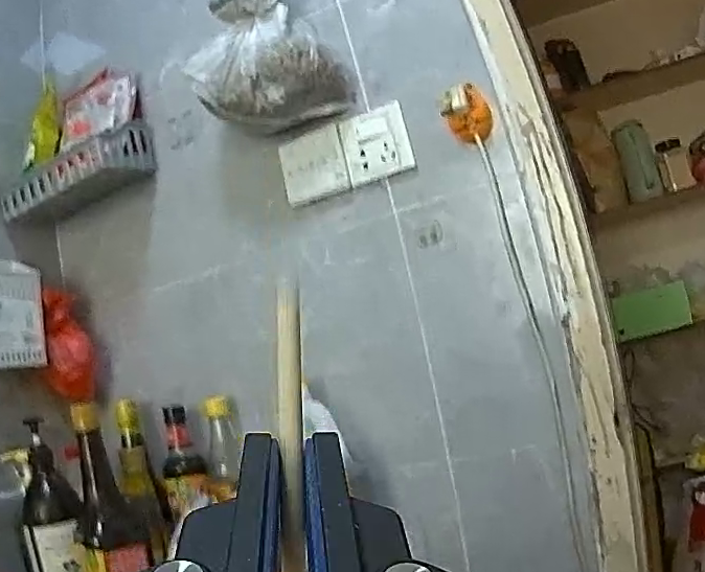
Q: How far away from the viewer does the point at [22, 165] sit?
A: The depth of the point at [22, 165] is 0.968 meters.
Q: Range to the point at [27, 351]?
A: Looking through the camera, the point at [27, 351] is about 0.824 meters away.
Q: depth from camera for the point at [606, 480]
A: In this image, the depth of the point at [606, 480] is roughly 0.658 meters.
Q: So is the point at [599, 99] further from the camera than 2.6 meters, would you say? Yes or no?
A: no
Q: Tell me the distance from the viewpoint to the point at [610, 10].
A: The range from the camera to the point at [610, 10] is 1.906 meters.
